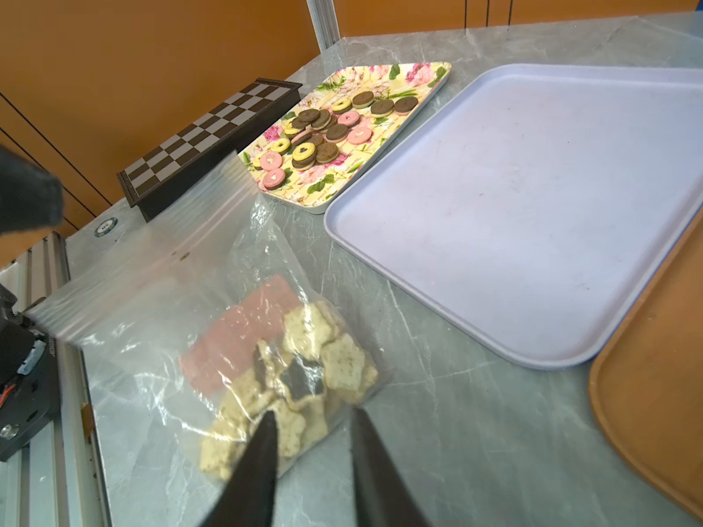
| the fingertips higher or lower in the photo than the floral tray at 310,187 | lower |
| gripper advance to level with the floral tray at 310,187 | 287 mm |
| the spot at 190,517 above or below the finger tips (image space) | below |
